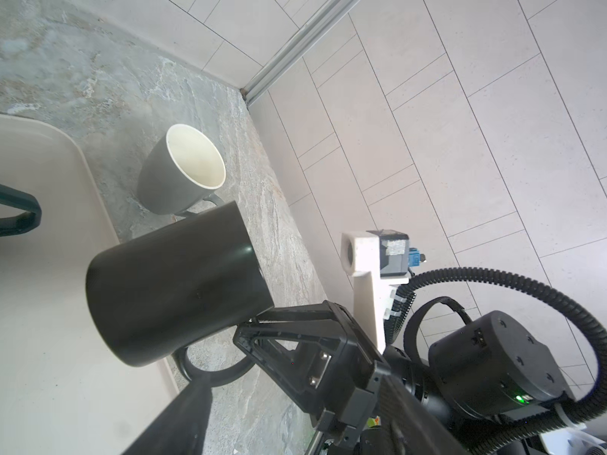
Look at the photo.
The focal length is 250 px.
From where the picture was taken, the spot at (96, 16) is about 0.393 m away.
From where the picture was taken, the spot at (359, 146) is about 0.637 m away.
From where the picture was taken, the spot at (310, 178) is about 0.705 m away.
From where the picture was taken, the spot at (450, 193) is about 0.567 m away.
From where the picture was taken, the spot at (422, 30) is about 0.549 m away.
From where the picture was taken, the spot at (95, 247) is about 0.269 m away.
